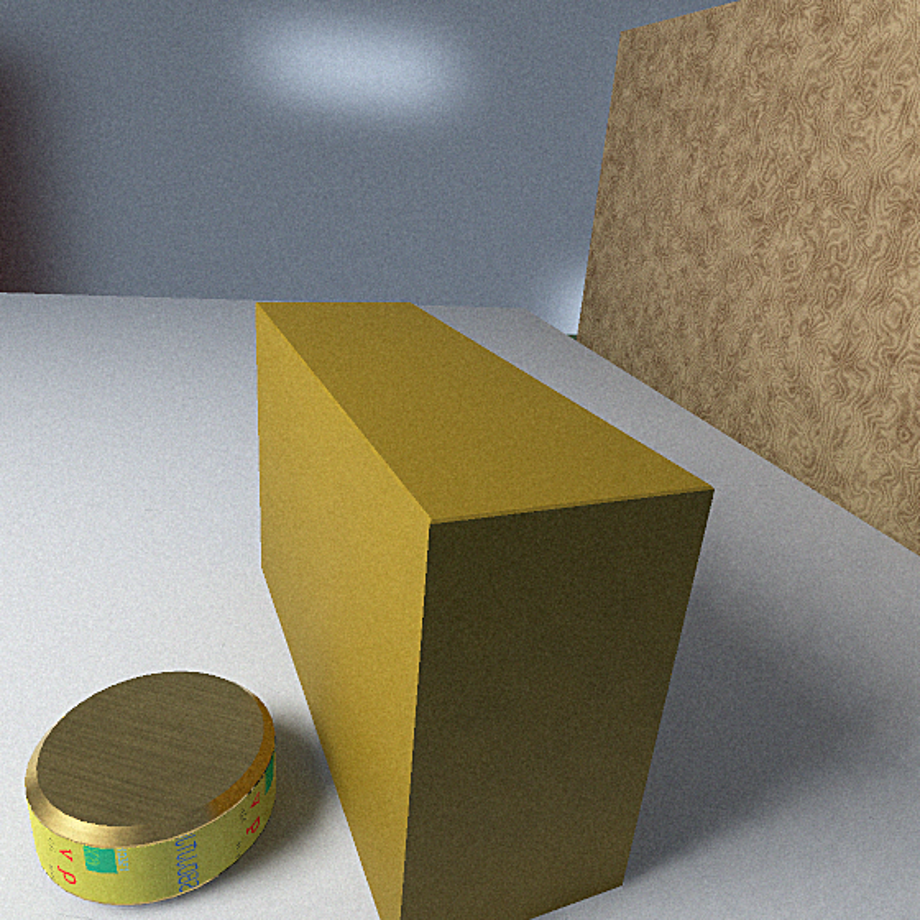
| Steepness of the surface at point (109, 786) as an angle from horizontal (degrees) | 0 |
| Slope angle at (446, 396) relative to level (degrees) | 0 |
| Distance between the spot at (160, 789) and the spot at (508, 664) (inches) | 5.4 |
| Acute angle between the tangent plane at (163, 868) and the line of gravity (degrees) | 0 |
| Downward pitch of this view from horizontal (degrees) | 22 |
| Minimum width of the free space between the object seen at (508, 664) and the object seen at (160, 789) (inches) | 0.9 |
